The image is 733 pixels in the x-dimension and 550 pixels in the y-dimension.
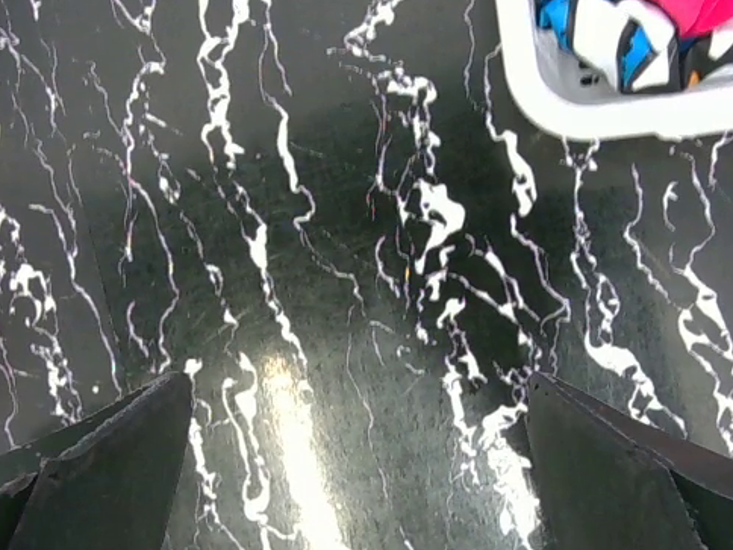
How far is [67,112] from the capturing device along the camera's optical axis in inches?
17.08

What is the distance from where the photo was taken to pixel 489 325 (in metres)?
0.378

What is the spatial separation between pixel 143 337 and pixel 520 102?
0.305m

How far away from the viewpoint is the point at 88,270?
0.435 metres

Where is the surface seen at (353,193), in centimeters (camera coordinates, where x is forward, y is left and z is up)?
(39.4, 0.9, 5.3)

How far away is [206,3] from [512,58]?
238 millimetres

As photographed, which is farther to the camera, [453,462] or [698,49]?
[453,462]

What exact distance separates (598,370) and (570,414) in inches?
10.67

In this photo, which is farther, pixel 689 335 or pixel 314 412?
pixel 314 412

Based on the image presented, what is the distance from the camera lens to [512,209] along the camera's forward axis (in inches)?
14.72

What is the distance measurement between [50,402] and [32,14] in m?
0.287

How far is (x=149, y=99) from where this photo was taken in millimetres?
421

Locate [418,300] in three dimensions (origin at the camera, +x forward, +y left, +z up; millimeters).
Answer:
(387, -34, -17)

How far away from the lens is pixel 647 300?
1.180ft

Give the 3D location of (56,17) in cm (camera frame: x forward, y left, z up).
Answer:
(43.3, 22.4, 18.5)

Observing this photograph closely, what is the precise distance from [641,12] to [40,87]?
1.310 ft

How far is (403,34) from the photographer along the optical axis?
385 mm

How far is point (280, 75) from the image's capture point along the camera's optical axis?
1.316 ft

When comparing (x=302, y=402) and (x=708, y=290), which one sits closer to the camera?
(x=708, y=290)

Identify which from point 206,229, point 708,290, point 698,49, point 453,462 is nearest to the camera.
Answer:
point 698,49

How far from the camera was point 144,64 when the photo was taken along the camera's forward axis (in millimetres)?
421

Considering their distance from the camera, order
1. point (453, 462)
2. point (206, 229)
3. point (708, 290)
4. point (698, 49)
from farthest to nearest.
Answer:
point (206, 229), point (453, 462), point (708, 290), point (698, 49)

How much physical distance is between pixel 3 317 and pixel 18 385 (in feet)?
0.177
